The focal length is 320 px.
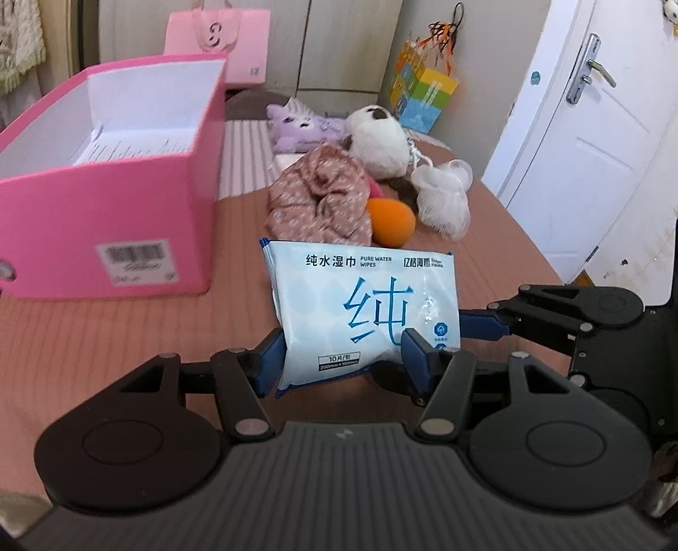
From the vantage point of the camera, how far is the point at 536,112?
1.964 ft

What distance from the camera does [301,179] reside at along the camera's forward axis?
0.233m

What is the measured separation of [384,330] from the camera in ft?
0.462

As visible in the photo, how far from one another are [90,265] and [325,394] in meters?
0.169

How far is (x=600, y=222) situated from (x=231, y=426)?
4.859ft

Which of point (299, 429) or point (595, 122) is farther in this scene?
point (595, 122)

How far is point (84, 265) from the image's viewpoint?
0.151m

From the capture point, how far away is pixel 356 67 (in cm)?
101.7

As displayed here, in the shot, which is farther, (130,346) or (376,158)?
(376,158)

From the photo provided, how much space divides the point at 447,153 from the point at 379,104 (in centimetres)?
82.4

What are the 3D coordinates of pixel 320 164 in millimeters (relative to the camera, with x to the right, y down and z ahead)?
(-16, -74, 231)

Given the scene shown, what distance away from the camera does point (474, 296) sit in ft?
0.845

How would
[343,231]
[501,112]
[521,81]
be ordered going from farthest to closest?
[501,112]
[521,81]
[343,231]

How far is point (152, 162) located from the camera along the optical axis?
0.123m

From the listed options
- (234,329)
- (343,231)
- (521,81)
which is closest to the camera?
(234,329)

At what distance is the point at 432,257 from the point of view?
6.50 inches

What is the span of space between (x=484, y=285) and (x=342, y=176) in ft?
0.529

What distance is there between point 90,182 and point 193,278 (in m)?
0.092

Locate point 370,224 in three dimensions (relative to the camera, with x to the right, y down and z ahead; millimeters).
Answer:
(20, -27, 229)

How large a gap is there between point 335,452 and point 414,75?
899mm

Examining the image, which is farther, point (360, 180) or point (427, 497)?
point (360, 180)

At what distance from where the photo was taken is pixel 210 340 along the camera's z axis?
18.3 cm

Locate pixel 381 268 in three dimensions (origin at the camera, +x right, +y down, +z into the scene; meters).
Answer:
(0.019, 0.003, 0.151)
